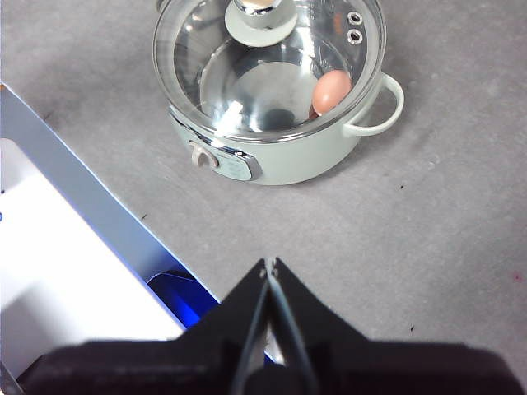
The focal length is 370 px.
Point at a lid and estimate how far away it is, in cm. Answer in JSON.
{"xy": [244, 86], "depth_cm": 51.0}
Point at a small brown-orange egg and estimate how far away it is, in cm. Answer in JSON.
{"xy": [333, 85], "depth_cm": 43.2}
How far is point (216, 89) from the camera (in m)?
0.496
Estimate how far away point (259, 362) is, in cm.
10.8
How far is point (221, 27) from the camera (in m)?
0.474
